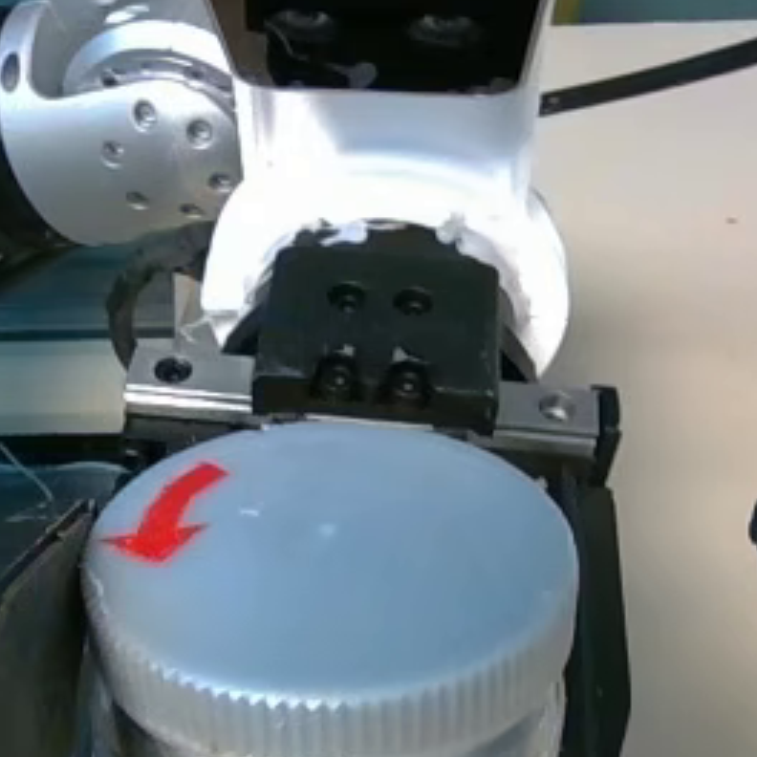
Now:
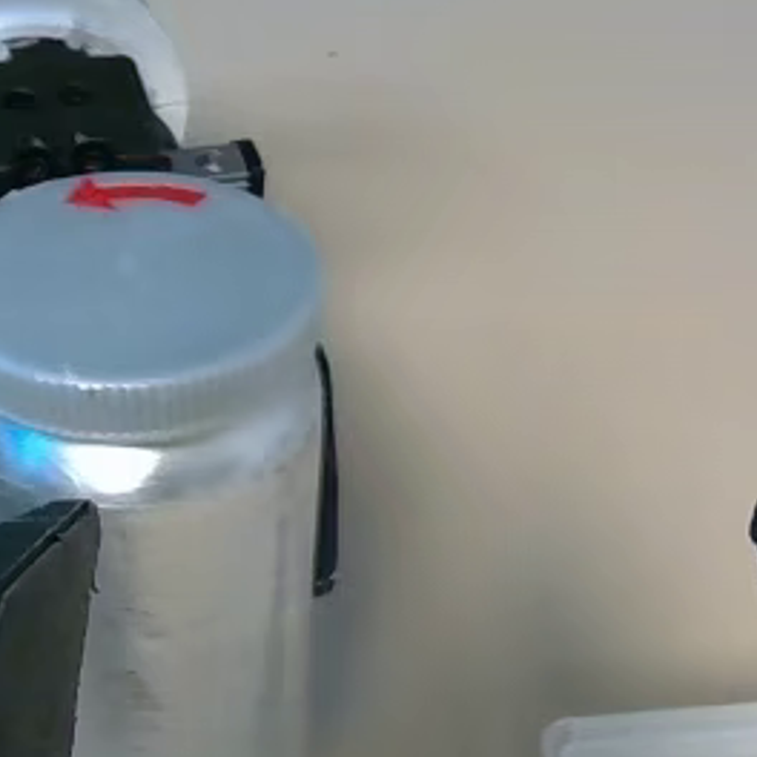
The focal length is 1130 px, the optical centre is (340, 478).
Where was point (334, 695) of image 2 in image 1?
out of view
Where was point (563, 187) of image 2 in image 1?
out of view
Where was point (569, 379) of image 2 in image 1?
out of view
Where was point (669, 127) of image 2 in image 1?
out of view
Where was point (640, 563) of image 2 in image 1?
out of view
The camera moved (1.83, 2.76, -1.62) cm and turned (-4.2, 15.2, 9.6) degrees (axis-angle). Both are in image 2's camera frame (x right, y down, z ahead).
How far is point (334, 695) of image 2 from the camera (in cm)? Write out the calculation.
Same point in image 1: out of view, so can't triangulate
Depth by eye ≈ 29.5 cm
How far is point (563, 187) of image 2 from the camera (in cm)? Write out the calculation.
Same point in image 1: out of view, so can't triangulate
Depth by eye ≈ 45.2 cm
